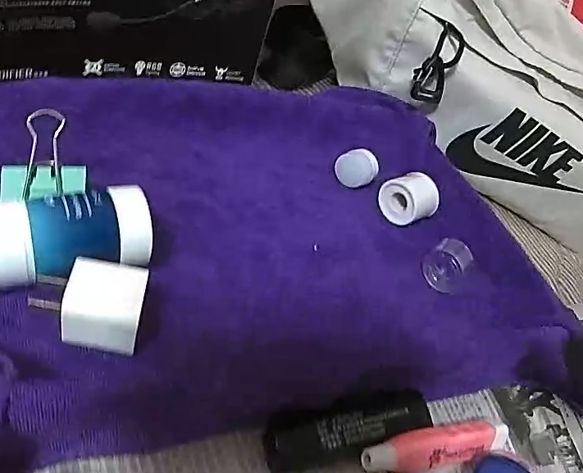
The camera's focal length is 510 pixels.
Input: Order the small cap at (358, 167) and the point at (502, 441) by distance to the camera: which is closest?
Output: point at (502, 441)
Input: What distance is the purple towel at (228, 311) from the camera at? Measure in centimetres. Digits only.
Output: 21.5
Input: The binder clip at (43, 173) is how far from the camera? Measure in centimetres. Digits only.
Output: 21.7
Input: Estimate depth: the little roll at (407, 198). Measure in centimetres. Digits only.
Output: 31.2
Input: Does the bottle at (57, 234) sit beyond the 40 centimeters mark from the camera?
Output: nope
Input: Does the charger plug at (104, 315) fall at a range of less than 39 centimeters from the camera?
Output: yep
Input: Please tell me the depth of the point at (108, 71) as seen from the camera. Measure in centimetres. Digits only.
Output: 33.9
